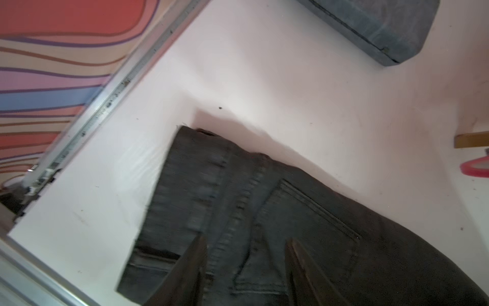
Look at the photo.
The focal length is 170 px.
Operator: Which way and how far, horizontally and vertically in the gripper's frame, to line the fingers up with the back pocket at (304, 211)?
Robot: right by 2.6 inches / down by 2.2 inches
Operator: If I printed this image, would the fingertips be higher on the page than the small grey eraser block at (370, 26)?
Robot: no
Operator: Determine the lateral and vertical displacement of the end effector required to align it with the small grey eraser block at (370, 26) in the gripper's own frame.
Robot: right by 4.7 inches / up by 4.5 inches
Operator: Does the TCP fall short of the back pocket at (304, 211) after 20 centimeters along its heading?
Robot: no
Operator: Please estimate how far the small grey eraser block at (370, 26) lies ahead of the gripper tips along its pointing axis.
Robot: 5.2 inches
